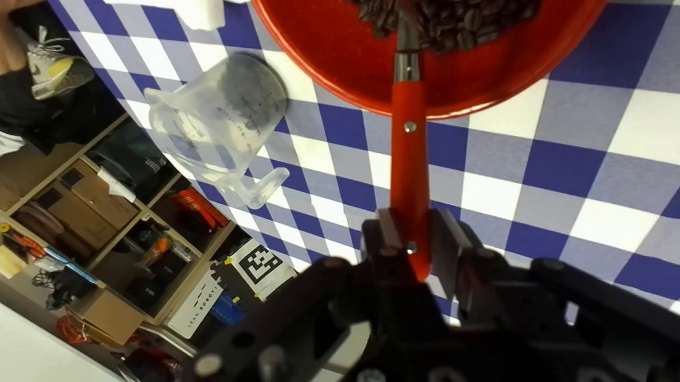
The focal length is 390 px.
Q: What is the distance between the camera and the spoon seen at (x=409, y=158)? Answer in a sentence.
A: The spoon seen at (x=409, y=158) appears at a camera distance of 160 millimeters.
Q: What is the distance between the camera and the spot at (x=649, y=357)? Answer in a sentence.
A: The spot at (x=649, y=357) appears at a camera distance of 97 millimeters.
Q: What is the distance between the camera and the spot at (x=598, y=317)? Answer in a sentence.
A: The spot at (x=598, y=317) appears at a camera distance of 106 millimeters.
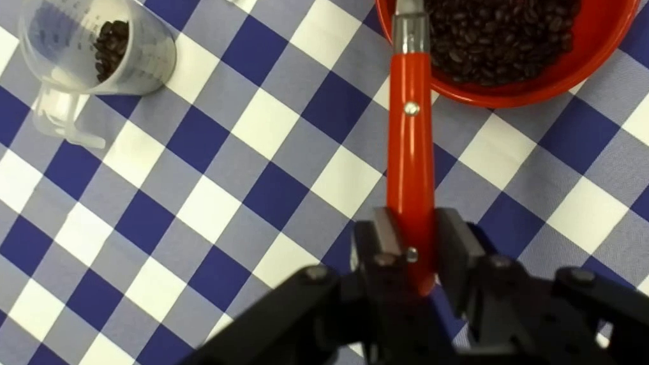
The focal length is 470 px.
Q: What is the distance between the camera and the handle seen at (x=410, y=150)? Answer in a sentence.
A: The handle seen at (x=410, y=150) appears at a camera distance of 164 millimeters.
Q: What is the distance between the camera and the spot at (x=243, y=204)? Answer in a sentence.
A: The spot at (x=243, y=204) appears at a camera distance of 390 millimeters.
Q: What is the distance between the camera and the spot at (x=307, y=99)? Answer in a sentence.
A: The spot at (x=307, y=99) appears at a camera distance of 376 millimeters.
